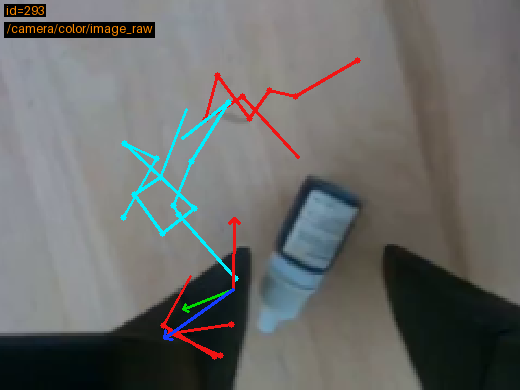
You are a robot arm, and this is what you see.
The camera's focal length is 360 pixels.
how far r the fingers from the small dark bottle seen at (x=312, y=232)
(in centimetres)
1.4 centimetres
